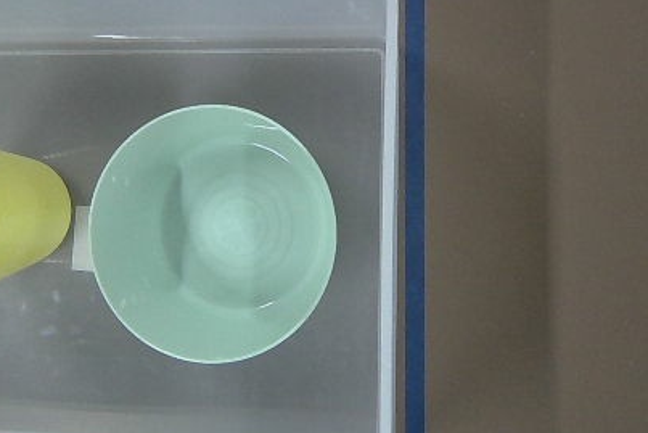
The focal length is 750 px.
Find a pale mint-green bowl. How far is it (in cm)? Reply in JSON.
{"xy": [214, 226], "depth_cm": 39.8}
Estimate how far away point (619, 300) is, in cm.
37.1
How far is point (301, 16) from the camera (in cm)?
35.4
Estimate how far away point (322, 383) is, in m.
0.390
